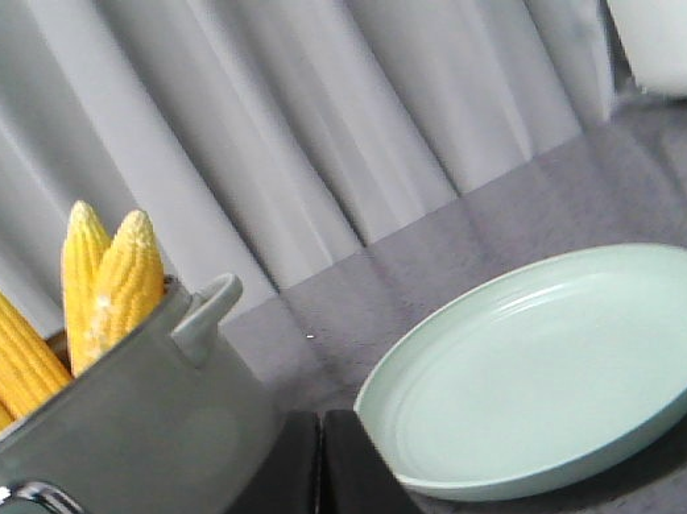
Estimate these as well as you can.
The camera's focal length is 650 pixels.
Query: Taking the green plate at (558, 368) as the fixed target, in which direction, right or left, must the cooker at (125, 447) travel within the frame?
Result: Right
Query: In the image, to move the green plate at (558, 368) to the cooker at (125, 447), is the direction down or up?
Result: Down
